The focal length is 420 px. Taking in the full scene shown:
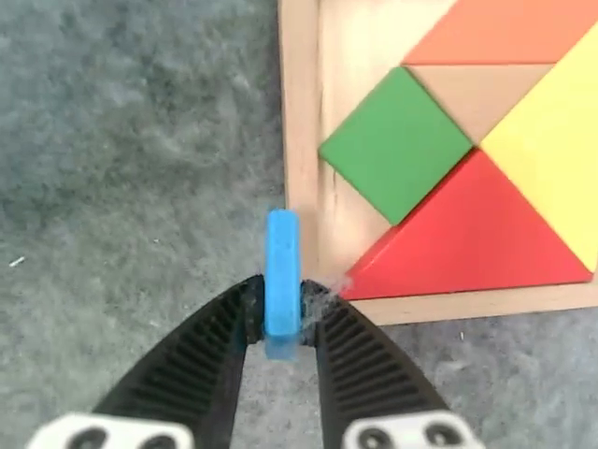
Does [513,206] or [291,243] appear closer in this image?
[291,243]

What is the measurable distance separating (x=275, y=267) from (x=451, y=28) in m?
0.094

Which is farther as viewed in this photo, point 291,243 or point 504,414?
point 504,414

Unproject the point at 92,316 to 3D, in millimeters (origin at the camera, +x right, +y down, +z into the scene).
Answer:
(-77, 33, 152)

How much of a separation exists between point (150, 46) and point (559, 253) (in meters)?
0.160

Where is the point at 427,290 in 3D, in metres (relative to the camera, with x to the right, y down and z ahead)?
(0.045, 0.024, 0.156)

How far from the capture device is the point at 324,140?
142 mm

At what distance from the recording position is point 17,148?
13.5 centimetres

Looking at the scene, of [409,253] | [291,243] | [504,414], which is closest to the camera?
[291,243]

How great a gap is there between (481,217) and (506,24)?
2.51 inches

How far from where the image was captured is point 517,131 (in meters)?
0.145

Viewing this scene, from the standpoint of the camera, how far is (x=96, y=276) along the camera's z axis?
14.8 centimetres

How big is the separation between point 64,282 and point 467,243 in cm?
14.3

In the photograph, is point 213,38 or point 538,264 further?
point 538,264

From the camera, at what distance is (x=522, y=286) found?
0.530 ft

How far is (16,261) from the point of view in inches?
5.68

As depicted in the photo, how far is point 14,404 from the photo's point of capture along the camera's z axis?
15.5 centimetres

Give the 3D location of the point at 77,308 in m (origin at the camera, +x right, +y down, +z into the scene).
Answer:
(-0.082, 0.030, 0.150)

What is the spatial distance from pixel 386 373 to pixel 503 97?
10.3 cm

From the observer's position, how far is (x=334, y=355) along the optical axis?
0.098m

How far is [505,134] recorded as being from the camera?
0.476ft

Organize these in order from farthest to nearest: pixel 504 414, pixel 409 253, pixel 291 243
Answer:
pixel 504 414, pixel 409 253, pixel 291 243

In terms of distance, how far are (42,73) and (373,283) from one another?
12.8 cm
